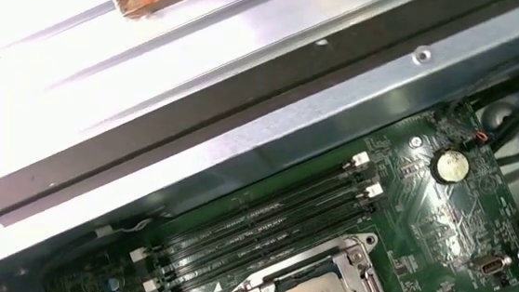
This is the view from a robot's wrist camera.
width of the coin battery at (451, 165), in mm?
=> about 24 millimetres
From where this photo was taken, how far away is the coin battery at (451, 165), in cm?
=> about 23.2 centimetres
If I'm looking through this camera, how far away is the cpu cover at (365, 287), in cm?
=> about 23.0 centimetres
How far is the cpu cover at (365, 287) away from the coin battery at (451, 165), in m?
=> about 0.095 metres
